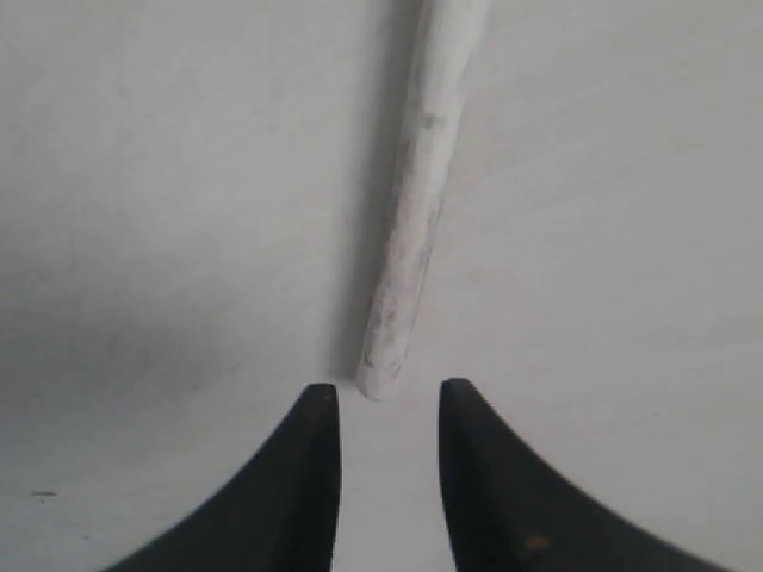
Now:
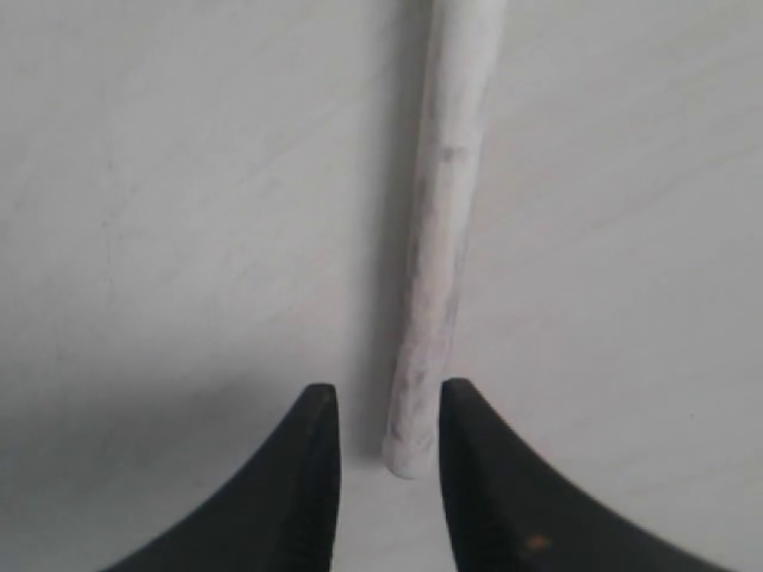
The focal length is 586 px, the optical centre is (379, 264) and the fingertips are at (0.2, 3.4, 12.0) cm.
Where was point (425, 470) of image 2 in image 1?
[391, 393]
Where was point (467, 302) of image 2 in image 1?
[440, 254]
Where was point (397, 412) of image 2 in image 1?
[370, 344]
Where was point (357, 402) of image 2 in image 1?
[335, 327]
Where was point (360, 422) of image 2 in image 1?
[338, 348]
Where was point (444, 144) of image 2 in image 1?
[426, 112]
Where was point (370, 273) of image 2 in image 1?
[354, 219]
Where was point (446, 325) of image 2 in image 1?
[418, 273]
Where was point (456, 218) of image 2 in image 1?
[433, 181]
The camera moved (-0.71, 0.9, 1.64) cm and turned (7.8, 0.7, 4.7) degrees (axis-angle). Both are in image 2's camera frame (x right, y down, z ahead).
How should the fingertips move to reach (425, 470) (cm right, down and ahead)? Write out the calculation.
In image 1: (391, 393)
Lens distortion: small
Corrected for the turn = (391, 393) rotated by (-7.8, -0.7, -4.7) degrees = (398, 478)
Shift in x = 398 - 425 = -27 px
Pixels from centre = 398 - 379 = 19 px
Depth = (focal length * move right - pixels from centre * move ahead) / shift = (586 * (-0.71) - 19 * 1.64) / (-27) = (-416.06 - 31.16) / (-27) = -447.22 / (-27) = 16.6 cm
Right of the camera = (x - centre x) * depth / focal length = (425 - 379) * 16.6 / 586 = 1.3 cm
Down from the camera = (y - centre y) * depth / focal length = (470 - 264) * 16.6 / 586 = 5.8 cm
From the fingertips = (right, down, depth) - fingertips = (1.3, 5.8, 16.6) - (0.2, 3.4, 12.0) = (1.1, 2.4, 4.6) cm
Between the fingers? no
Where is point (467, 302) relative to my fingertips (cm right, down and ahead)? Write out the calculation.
In image 1: (440, 254)
Lens distortion: small
Corrected for the turn = (440, 254) rotated by (-7.8, -0.7, -4.7) degrees = (435, 329)
Shift in x = 435 - 467 = -32 px
Pixels from centre = 435 - 379 = 56 px
Depth = (focal length * move right - pixels from centre * move ahead) / shift = (586 * (-0.71) - 56 * 1.64) / (-32) = (-416.06 - 91.84) / (-32) = -507.9 / (-32) = 15.9 cm
Right of the camera = (x - centre x) * depth / focal length = (467 - 379) * 15.9 / 586 = 2.4 cm
Down from the camera = (y - centre y) * depth / focal length = (302 - 264) * 15.9 / 586 = 1.0 cm
From the fingertips = (right, down, depth) - fingertips = (2.4, 1.0, 15.9) - (0.2, 3.4, 12.0) = (2.2, -2.4, 3.9) cm
Between the fingers? no
